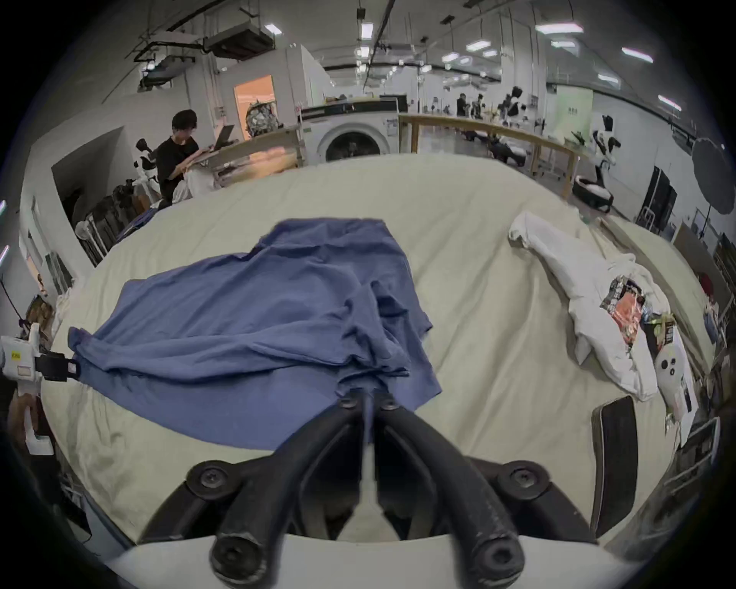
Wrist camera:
Please identify which of point <280, 237> and point <352, 356> is nearest the camera. Point <352, 356>.
Find the distance between point <518, 341> and the camera. It's roughly 0.194 m from the lens.
What depth would a depth sensor at the camera report for point <429, 391>? Maybe 0.173 m.
What's the distance to point <486, 198> from the camera position? Approximately 0.429 m.
For my depth test, please say which of point <360, 143> and point <340, 233> is the farther object. Point <360, 143>, it's more distant.
How far are point <360, 143> and point <340, 233> from each other? 1.203 m or so.
Roughly how far is point <486, 198> from point <352, 356> in the actual scene? It's about 0.469 m.
